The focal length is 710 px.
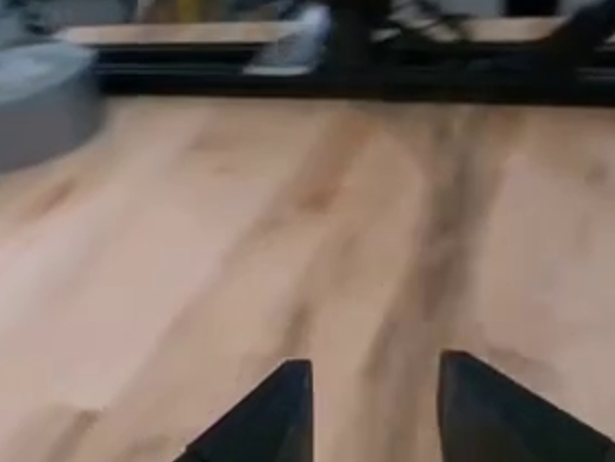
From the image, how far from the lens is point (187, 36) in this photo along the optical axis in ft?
2.376

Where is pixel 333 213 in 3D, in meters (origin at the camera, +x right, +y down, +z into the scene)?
(0.015, -0.010, 0.409)

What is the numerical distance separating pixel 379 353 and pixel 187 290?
11.3 centimetres

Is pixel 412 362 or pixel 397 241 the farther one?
pixel 397 241

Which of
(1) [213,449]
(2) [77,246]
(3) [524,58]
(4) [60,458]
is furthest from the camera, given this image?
(3) [524,58]

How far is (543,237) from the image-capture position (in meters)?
0.362

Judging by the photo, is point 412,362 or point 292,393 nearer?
point 292,393

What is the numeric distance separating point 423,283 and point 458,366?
0.816 ft

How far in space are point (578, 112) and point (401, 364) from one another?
25.9 centimetres

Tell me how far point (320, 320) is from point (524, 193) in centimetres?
14.8

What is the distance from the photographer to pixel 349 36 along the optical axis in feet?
1.722

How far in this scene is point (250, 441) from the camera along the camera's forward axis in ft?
0.240

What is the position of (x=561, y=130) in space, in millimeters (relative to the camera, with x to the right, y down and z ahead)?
(163, -64, 454)

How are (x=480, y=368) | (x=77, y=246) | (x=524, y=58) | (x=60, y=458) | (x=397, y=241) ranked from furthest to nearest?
(x=524, y=58) > (x=77, y=246) > (x=397, y=241) > (x=60, y=458) > (x=480, y=368)

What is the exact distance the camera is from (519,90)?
486 mm

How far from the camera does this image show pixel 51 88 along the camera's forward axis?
1.691 feet

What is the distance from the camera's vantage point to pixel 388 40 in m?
0.537

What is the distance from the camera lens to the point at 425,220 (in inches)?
15.41

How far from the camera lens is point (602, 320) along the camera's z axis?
0.305 m

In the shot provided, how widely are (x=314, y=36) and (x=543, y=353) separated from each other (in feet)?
1.209

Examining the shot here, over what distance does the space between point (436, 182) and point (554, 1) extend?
1.842 feet

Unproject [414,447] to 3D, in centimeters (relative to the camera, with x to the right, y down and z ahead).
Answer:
(4.0, 8.2, 26.2)

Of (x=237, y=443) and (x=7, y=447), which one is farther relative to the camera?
(x=7, y=447)
